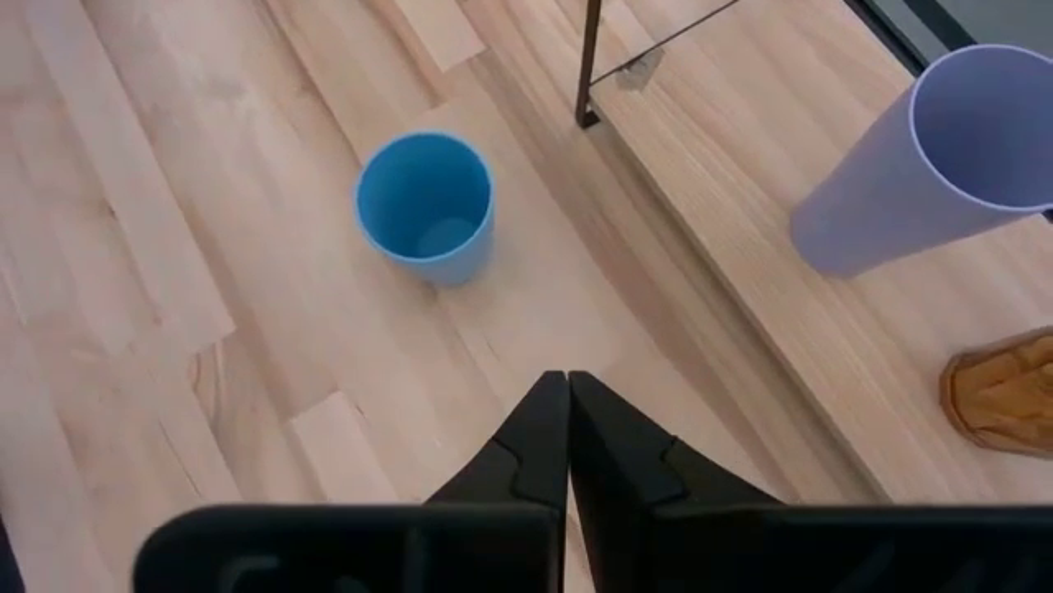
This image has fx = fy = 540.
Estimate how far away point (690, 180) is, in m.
0.358
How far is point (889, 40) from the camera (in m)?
0.409
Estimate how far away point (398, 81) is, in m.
0.431
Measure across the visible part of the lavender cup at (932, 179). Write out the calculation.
True span ≈ 6.9 cm
Opposite edges: (903, 94), (952, 239)
Span in the image = √((952 − 903)² + (239 − 94)²) = 153 px
